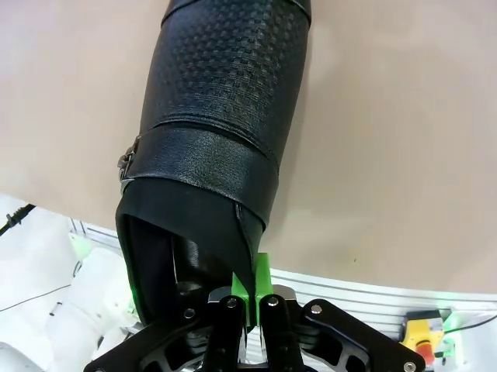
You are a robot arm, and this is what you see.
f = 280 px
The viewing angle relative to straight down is 34 deg.
